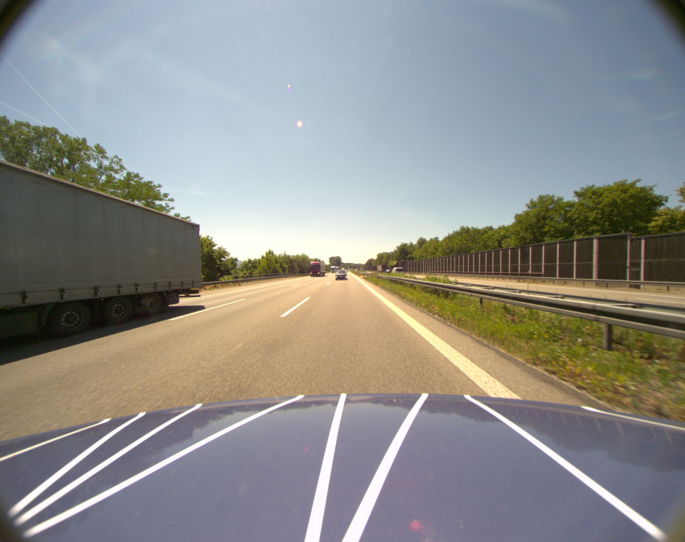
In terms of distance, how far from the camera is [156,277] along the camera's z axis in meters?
9.15

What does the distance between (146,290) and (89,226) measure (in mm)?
2670

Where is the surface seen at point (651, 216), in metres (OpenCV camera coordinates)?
(31.96, -5.99, 25.02)

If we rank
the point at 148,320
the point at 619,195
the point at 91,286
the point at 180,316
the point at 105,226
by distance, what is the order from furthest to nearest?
the point at 619,195, the point at 180,316, the point at 148,320, the point at 105,226, the point at 91,286

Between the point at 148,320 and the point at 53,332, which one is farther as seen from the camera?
the point at 148,320

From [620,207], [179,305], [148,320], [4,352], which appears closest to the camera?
[4,352]

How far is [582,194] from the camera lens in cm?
3021

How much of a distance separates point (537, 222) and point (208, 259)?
4291 cm

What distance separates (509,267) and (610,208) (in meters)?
12.2

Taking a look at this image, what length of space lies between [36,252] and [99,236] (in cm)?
156

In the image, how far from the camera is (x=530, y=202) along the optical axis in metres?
33.7

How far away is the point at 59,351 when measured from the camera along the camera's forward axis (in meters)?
5.49

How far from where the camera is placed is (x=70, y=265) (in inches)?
249

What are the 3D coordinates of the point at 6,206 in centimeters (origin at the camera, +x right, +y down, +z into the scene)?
(-725, -144, 517)

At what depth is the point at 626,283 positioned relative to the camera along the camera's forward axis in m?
19.4

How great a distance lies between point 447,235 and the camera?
62.8m

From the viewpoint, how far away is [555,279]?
1017 inches

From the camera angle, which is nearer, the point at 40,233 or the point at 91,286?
the point at 40,233

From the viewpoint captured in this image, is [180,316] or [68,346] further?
[180,316]

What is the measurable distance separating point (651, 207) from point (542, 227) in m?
8.75

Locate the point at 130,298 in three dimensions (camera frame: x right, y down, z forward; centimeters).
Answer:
(-709, 81, 799)

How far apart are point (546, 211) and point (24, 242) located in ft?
137

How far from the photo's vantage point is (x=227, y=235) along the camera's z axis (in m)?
14.9
